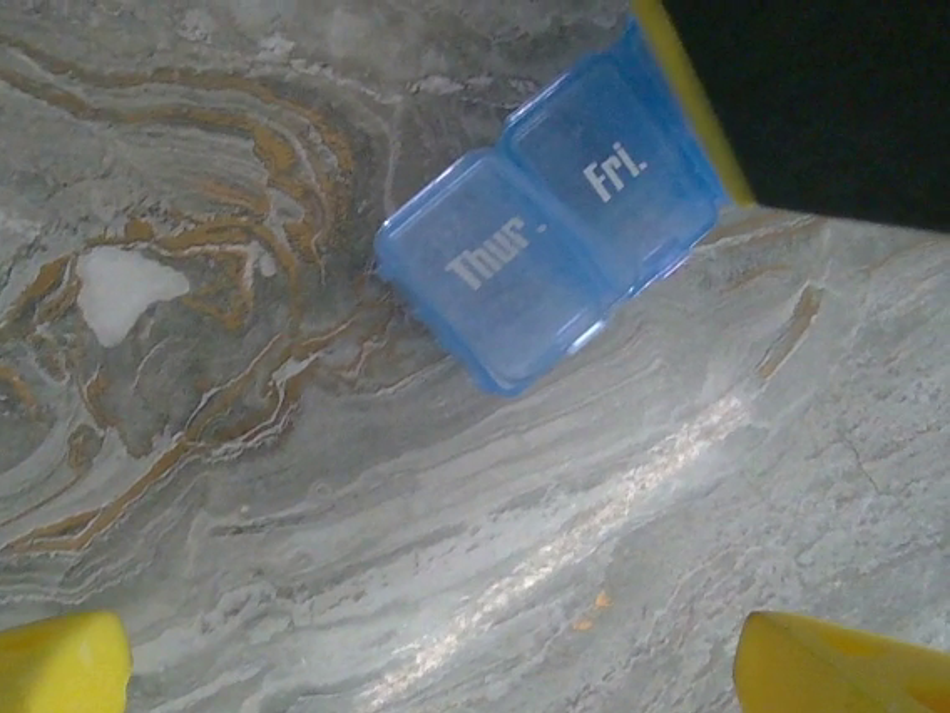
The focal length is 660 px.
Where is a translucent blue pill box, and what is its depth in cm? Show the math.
Location: (546, 226)
Edges: (500, 140), (630, 295)
Apparent span = √((630 − 500)² + (295 − 140)²) = 202 px
Actual span ≈ 3.7 cm
Distance from the camera = focal length × actual span ÷ apparent span = 660 × 3.7 ÷ 202 = 12.1 cm
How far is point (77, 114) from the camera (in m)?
0.127
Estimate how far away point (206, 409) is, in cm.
13.8
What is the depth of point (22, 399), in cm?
13.3
